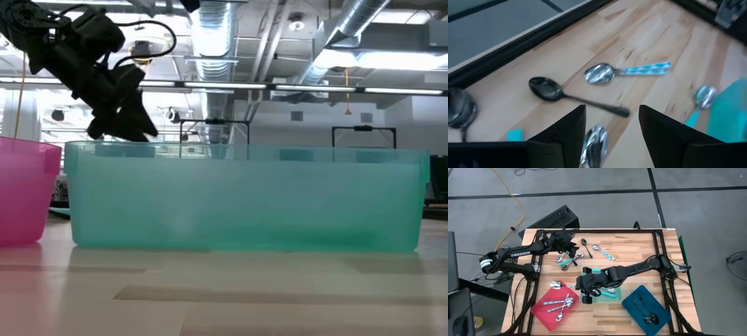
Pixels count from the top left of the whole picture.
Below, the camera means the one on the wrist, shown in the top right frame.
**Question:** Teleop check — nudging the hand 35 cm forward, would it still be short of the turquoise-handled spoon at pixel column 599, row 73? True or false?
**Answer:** False

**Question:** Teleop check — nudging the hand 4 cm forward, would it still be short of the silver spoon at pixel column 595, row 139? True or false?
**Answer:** True

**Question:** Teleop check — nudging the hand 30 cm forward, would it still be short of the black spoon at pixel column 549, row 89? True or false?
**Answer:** False

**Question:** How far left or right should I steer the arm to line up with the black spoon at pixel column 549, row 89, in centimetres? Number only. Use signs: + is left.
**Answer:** +8.8

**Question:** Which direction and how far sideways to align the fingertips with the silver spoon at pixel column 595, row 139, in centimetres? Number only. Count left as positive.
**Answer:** +1.6

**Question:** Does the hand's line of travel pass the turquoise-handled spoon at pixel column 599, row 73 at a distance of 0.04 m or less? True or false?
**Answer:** True

